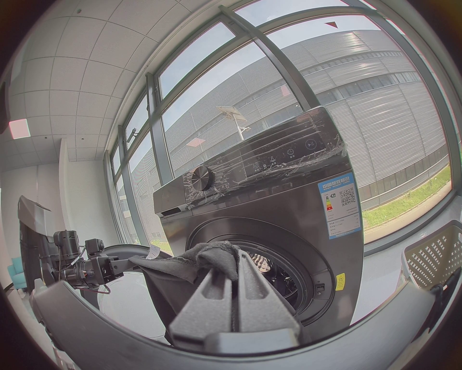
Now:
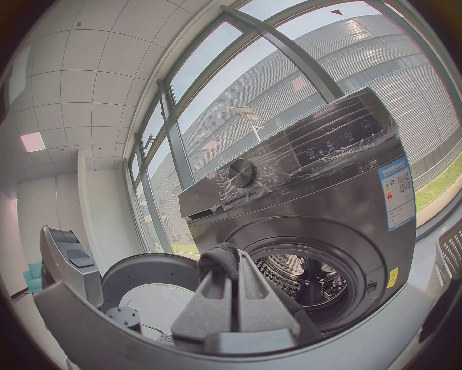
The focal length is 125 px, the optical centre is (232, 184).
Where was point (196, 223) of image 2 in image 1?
[167, 220]
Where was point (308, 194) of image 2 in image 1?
[253, 200]
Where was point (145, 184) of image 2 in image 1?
[126, 178]
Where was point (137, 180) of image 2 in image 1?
[117, 174]
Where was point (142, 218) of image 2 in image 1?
[122, 213]
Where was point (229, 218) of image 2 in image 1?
[192, 216]
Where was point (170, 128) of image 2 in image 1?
[153, 123]
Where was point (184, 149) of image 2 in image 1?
[166, 146]
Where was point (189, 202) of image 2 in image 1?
[161, 200]
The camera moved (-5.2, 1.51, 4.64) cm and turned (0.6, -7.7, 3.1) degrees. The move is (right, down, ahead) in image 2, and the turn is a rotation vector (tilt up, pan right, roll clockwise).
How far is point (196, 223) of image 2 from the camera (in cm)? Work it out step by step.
Match in image 1: (167, 220)
Lens distortion: too large to triangulate
Depth ~ 38.9 cm
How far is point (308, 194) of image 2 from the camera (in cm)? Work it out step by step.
Match in image 1: (253, 200)
Lens distortion: too large to triangulate
Depth ~ 19.2 cm
